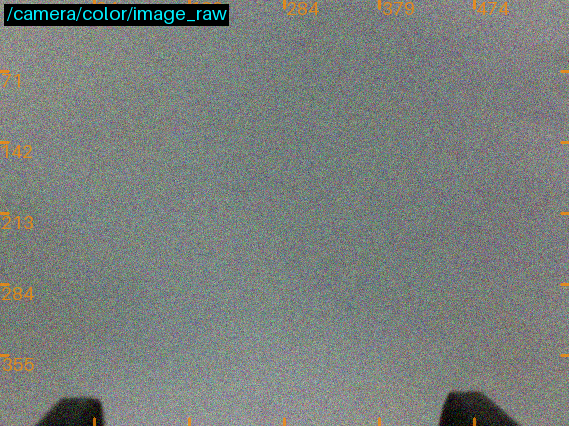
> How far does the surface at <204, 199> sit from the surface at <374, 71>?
12.6 centimeters
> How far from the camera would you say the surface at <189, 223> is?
31.9 centimeters
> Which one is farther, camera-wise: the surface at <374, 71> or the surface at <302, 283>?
The surface at <374, 71>
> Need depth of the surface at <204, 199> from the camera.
32.7 centimeters
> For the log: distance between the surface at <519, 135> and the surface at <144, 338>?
21.3 centimeters
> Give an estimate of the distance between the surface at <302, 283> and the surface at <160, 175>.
8.8 centimeters
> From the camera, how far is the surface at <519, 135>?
36.4 centimeters
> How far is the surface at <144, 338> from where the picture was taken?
28.5 centimeters
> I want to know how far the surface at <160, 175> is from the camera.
33.4 centimeters
